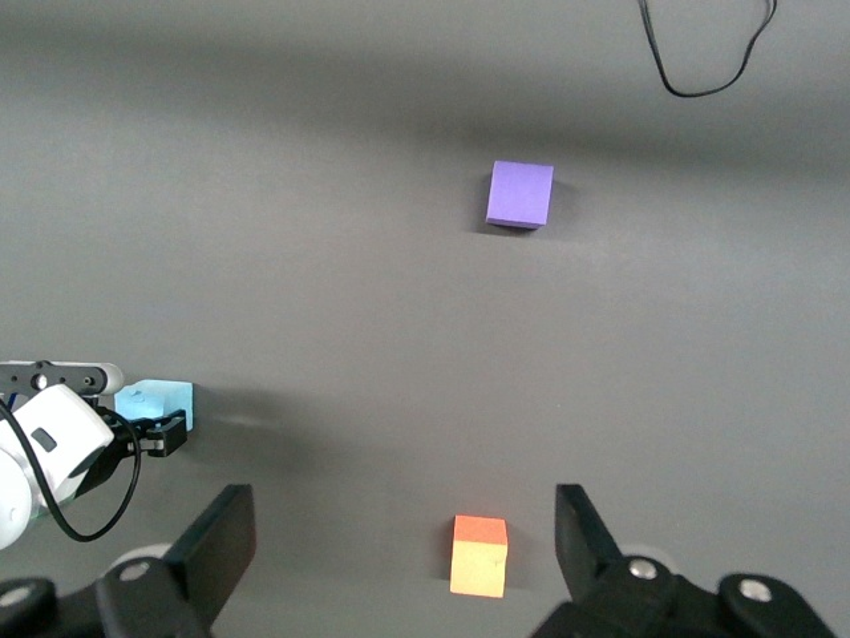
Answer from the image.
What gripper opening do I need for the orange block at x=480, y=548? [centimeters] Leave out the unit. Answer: 5.7
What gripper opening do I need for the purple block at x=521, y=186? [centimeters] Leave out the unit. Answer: 6.0
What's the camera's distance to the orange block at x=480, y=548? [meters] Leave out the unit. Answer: 0.567
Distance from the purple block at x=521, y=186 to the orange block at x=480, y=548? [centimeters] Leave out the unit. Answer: 39.4
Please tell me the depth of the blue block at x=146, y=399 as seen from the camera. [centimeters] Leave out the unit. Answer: 58.4
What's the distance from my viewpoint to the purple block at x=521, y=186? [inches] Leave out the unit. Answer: 20.9
